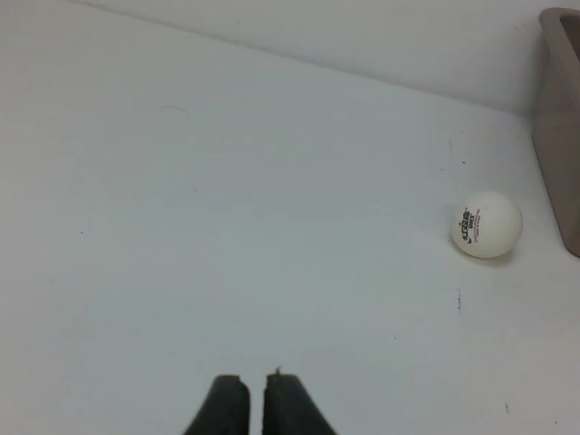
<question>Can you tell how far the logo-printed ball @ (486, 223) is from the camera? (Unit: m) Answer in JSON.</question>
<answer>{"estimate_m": 0.37}</answer>
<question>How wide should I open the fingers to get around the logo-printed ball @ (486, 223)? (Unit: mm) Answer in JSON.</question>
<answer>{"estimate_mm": 37}</answer>
